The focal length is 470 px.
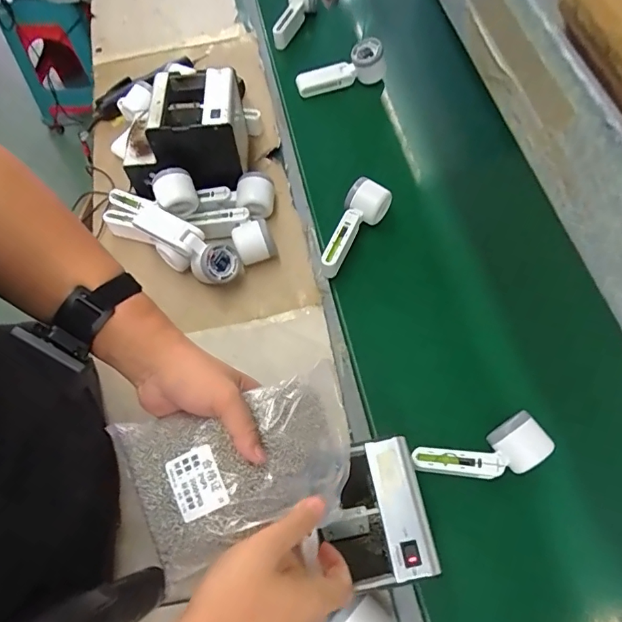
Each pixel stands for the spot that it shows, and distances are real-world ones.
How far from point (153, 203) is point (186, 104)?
0.533 feet

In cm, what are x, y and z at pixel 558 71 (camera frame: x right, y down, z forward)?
(5.7, -5.5, 10.9)

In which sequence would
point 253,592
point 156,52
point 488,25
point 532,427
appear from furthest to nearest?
point 156,52, point 532,427, point 253,592, point 488,25

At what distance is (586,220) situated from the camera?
0.370ft

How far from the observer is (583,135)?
0.107 m

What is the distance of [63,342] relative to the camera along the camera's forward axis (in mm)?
394

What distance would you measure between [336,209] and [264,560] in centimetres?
67.9

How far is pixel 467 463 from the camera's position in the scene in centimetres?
55.9

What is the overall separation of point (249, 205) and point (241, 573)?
1.809ft

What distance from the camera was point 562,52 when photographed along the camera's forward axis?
0.106 m

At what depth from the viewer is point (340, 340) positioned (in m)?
0.673

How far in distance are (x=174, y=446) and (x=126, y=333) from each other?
105mm

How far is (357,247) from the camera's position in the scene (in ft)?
2.651

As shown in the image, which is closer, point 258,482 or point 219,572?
point 219,572

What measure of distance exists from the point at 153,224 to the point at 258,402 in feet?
1.472

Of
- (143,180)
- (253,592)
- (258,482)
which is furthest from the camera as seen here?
(143,180)

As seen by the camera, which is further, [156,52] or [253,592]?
[156,52]

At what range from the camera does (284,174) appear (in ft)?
2.694

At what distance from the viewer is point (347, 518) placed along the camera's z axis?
0.446 meters

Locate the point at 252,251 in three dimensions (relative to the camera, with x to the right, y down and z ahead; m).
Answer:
(-0.089, -0.090, 0.720)

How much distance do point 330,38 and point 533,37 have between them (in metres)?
1.086

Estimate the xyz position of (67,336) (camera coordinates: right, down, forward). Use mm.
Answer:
(-202, 21, 393)

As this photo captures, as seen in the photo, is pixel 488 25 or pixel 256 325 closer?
pixel 488 25
